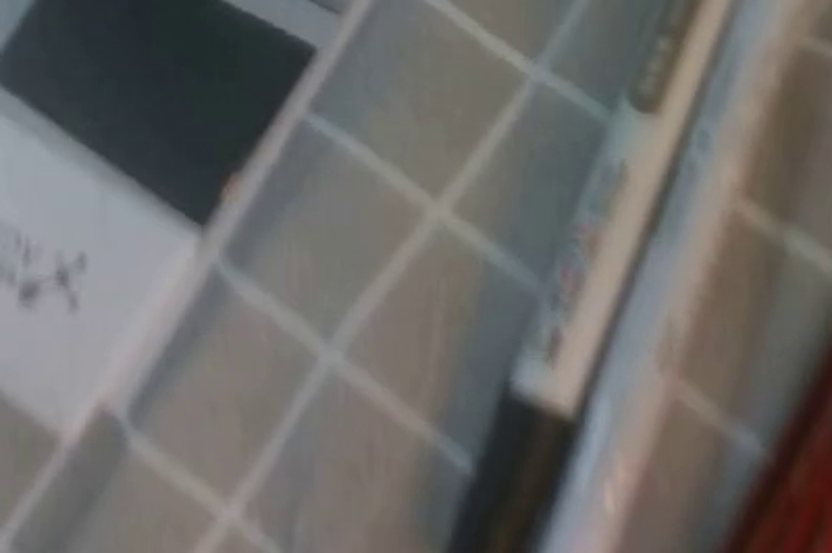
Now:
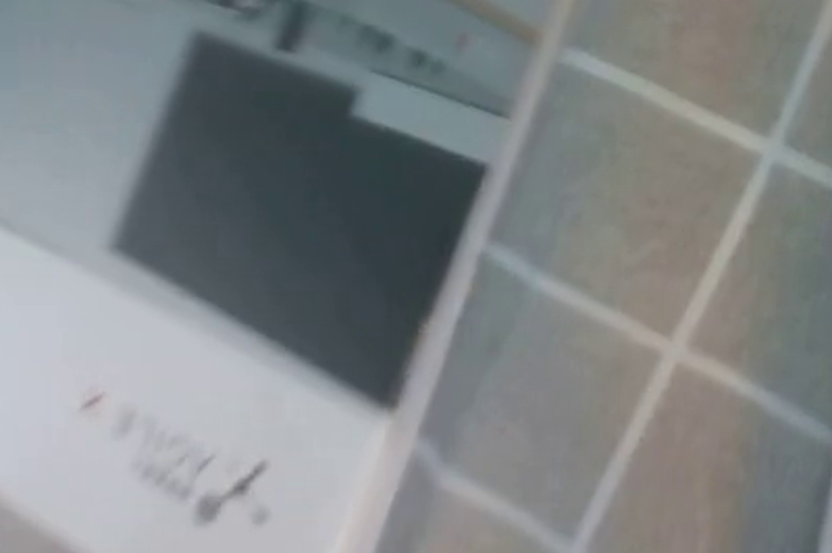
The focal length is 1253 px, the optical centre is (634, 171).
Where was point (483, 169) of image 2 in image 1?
[314, 52]
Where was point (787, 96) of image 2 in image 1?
[554, 31]
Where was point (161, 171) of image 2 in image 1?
[41, 20]
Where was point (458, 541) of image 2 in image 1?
[240, 335]
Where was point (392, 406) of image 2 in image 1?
[203, 226]
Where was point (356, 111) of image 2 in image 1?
out of view
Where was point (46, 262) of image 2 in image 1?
out of view
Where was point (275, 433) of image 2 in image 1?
[102, 238]
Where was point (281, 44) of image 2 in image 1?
out of view
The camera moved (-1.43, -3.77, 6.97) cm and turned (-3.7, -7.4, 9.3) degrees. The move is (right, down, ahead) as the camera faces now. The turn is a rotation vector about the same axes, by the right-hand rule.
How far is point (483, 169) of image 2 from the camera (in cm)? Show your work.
In image 1: (314, 52)
Lens distortion: small
Without the rotation = (314, 52) rotated by (3.7, 7.4, -9.3) degrees = (458, 14)
Parallax in y = 14 - 169 = -155 px
Pixels from centre = 14 - 171 = -157 px
Depth = (focal length * move down - pixels from centre * move ahead) / parallax = (1253 * (-3.77) - (-157) * 6.97) / (-155) = (-4723.81 - (-1094.29)) / (-155) = -3629.52 / (-155) = 23.4 cm
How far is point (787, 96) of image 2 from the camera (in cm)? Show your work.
In image 1: (554, 31)
Lens distortion: small
Without the rotation = (554, 31) rotated by (3.7, 7.4, -9.3) degrees = (687, -49)
Parallax in y = -49 - 96 = -145 px
Pixels from centre = -49 - 171 = -220 px
Depth = (focal length * move down - pixels from centre * move ahead) / parallax = (1253 * (-3.77) - (-220) * 6.97) / (-145) = (-4723.81 - (-1533.4)) / (-145) = -3190.41 / (-145) = 22.0 cm
